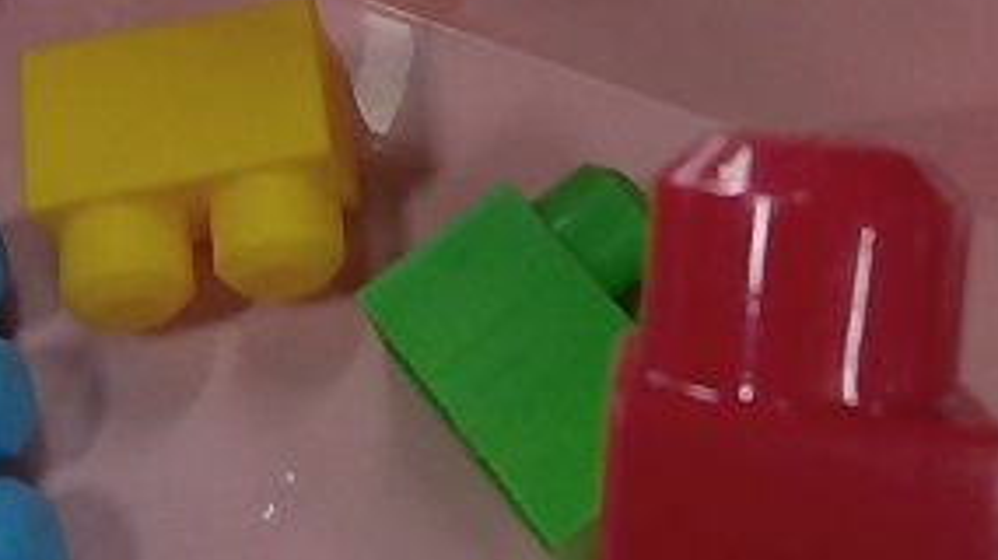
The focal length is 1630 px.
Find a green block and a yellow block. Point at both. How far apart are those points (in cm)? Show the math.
Green block: pixel (506, 320), depth ≈ 31.5 cm
Yellow block: pixel (201, 127), depth ≈ 33.6 cm
Gap across the image ≈ 7.5 cm
Depth gap = 33.6 − 31.5 = 2.1 cm
Straight-line distance = √(gap across the image² + depth gap²) = √(7.5² + 2.1²) = 7.8 cm
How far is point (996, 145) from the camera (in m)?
0.324
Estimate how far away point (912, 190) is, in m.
0.134
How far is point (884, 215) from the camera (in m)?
0.132
